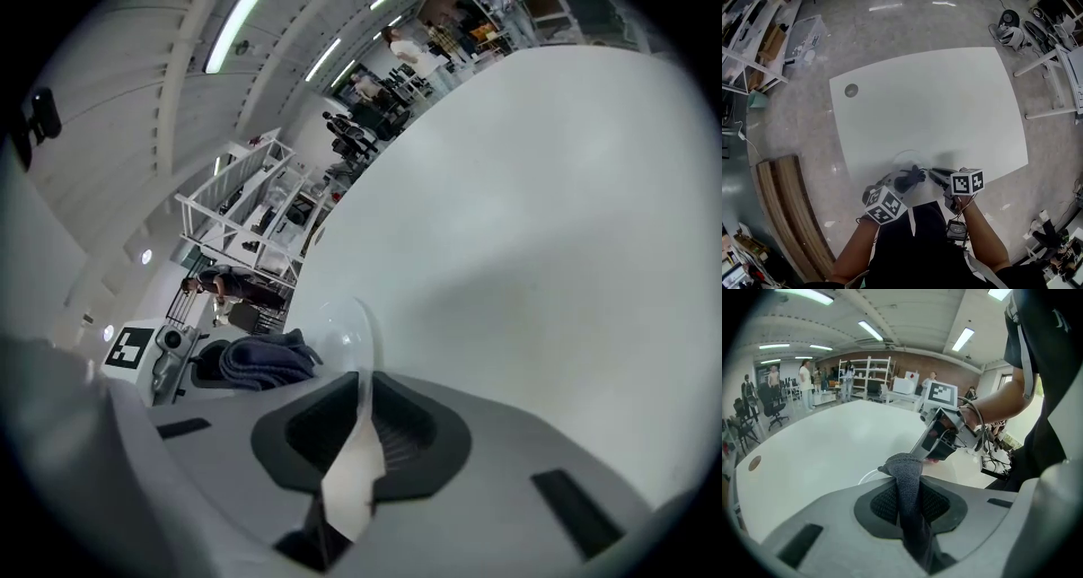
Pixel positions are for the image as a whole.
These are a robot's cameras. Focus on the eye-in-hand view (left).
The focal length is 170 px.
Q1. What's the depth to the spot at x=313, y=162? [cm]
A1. Maybe 532.8 cm.

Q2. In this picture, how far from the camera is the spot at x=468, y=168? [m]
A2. 0.135 m from the camera.

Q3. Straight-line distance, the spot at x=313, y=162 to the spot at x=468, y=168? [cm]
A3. Close to 718.0 cm.

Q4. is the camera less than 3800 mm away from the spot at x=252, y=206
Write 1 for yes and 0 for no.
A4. 1

